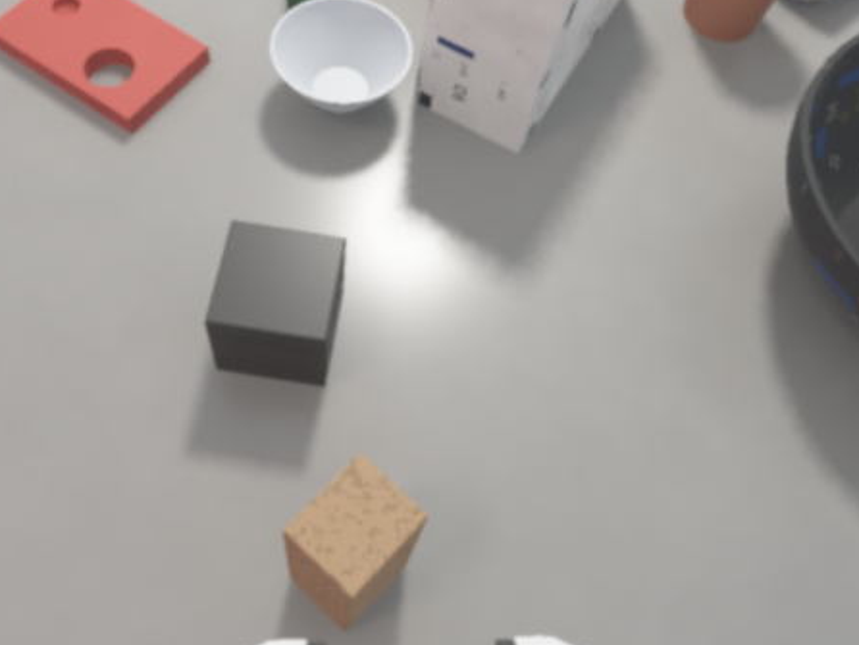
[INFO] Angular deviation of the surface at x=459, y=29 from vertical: 0°
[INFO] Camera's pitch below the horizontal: 63°
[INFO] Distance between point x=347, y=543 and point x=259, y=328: 0.119 m
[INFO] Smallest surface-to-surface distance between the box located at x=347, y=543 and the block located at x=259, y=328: 0.066 m
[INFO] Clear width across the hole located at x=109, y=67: 0.030 m
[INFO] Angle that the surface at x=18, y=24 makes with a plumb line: 90°
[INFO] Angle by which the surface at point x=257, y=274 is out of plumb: 90°
